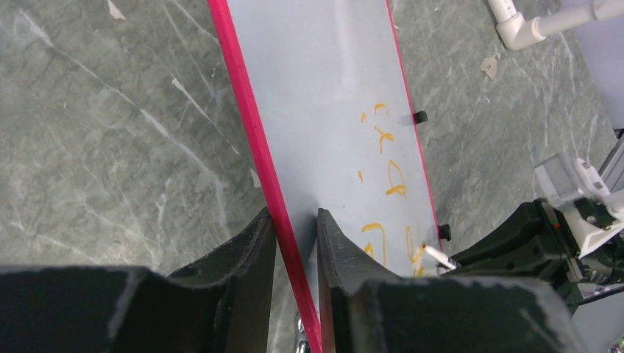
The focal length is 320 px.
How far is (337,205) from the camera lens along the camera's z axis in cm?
17.1

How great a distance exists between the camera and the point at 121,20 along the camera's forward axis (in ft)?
0.903

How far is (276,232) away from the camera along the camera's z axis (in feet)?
0.421

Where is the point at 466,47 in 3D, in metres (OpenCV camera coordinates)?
(0.221, -0.187, 0.449)

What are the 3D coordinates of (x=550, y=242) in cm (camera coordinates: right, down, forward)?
(20.5, 5.5, 26.9)

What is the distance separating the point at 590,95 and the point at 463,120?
0.338 m

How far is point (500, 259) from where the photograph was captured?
0.309 m

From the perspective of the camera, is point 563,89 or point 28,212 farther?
point 563,89

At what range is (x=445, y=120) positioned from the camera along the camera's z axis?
0.433 m

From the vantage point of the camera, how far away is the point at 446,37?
43.3 cm

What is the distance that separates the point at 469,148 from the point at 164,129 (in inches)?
15.56

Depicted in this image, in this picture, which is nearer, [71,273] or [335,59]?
[71,273]

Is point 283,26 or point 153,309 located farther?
point 283,26

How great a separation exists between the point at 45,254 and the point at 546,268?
421 millimetres

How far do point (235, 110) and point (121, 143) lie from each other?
4.20 inches

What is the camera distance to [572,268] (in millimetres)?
258

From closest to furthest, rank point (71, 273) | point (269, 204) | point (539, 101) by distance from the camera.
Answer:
point (71, 273) < point (269, 204) < point (539, 101)

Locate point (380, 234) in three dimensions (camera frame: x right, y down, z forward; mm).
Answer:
(48, 39, 220)

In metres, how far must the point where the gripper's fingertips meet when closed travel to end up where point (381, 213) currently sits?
0.095

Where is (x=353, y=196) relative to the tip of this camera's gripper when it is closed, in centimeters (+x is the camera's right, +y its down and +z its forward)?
(3.1, -0.7, 3.9)

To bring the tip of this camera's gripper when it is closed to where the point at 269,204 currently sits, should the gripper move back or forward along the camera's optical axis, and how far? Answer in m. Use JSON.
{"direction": "back", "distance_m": 0.021}

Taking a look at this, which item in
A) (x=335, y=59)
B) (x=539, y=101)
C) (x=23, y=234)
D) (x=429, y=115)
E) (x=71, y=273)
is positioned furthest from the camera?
(x=539, y=101)

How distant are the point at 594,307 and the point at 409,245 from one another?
567 millimetres

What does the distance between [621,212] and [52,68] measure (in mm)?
448

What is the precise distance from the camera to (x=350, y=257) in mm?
87

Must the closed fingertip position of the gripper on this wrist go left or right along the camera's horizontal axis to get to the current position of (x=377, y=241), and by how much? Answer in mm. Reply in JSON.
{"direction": "right", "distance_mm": 50}

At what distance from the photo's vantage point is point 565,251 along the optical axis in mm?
262
